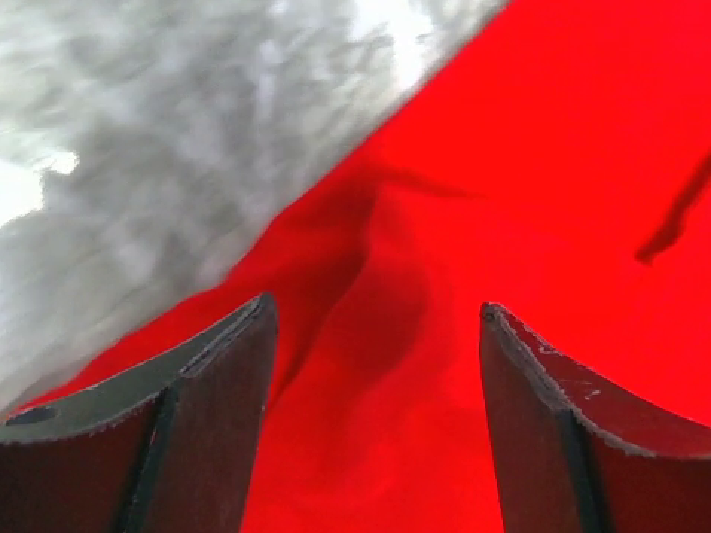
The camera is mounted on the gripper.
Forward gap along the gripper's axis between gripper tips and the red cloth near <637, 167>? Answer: 0.111 m
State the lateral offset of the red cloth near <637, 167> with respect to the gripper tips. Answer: 0.110 m right
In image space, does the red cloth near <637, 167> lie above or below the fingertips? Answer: above
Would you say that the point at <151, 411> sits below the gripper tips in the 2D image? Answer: yes
